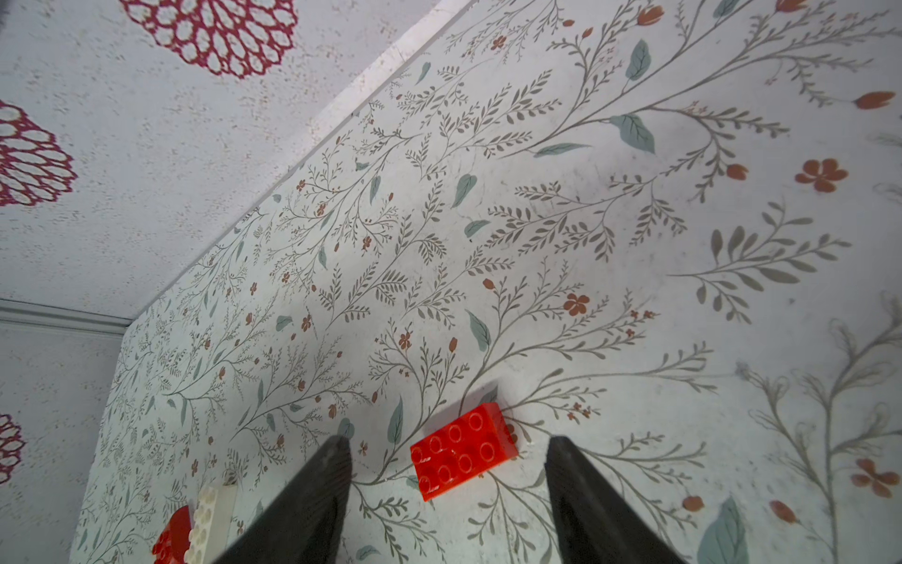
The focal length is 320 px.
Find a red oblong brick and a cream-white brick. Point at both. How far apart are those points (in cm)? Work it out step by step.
Red oblong brick: pixel (463, 457), depth ≈ 18.9 cm
Cream-white brick: pixel (209, 521), depth ≈ 31.5 cm
Offset in the image plane ≈ 27.9 cm
Depth offset = 31.5 − 18.9 = 12.6 cm
Straight-line distance = √(offset in the image plane² + depth offset²) = √(27.9² + 12.6²) = 30.6 cm
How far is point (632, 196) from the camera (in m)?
0.199
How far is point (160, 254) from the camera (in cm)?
60.3
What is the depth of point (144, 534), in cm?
41.2
